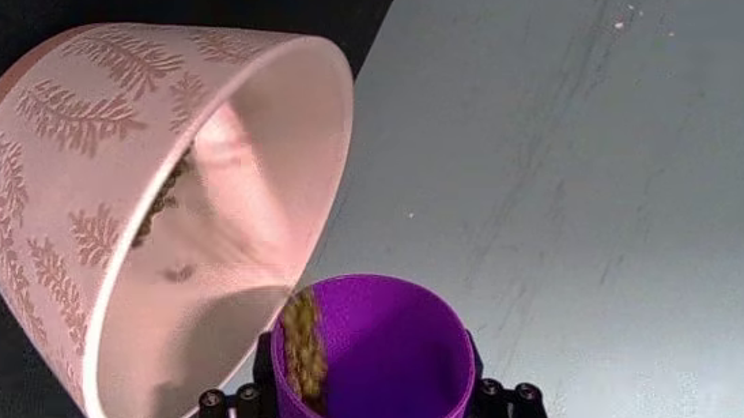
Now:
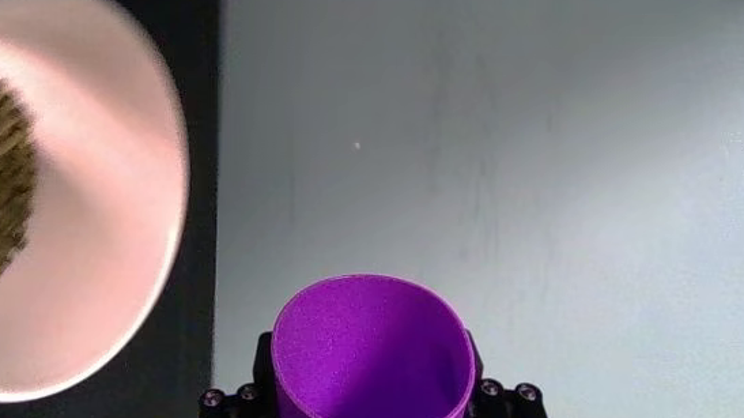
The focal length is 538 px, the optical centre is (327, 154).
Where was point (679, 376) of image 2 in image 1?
out of view
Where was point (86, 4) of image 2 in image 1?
[335, 68]
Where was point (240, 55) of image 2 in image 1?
hidden
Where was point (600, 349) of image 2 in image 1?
out of view
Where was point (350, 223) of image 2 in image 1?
hidden
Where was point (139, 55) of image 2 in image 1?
[341, 118]
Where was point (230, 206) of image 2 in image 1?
hidden
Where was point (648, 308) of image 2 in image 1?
out of view
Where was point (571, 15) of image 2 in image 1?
[667, 182]
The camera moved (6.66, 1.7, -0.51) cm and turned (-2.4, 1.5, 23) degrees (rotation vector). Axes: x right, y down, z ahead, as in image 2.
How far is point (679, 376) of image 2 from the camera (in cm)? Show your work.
In image 1: out of view, so can't triangulate
Depth: about 59.8 cm
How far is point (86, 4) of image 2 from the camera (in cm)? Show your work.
In image 1: (335, 68)
Lens distortion: small
With the camera's turn undone = (335, 68) rotated by (2.4, -1.5, -23) degrees = (282, 52)
Shift in x = 282 - 86 = 196 px
Pixels from centre = 282 - 327 = -45 px
Depth = (focal length * move right - pixels from centre * move ahead) / shift = (538 * 6.66 - (-45) * (-0.51)) / 196 = (3583.08 - 22.95) / 196 = 3560.13 / 196 = 18.2 cm
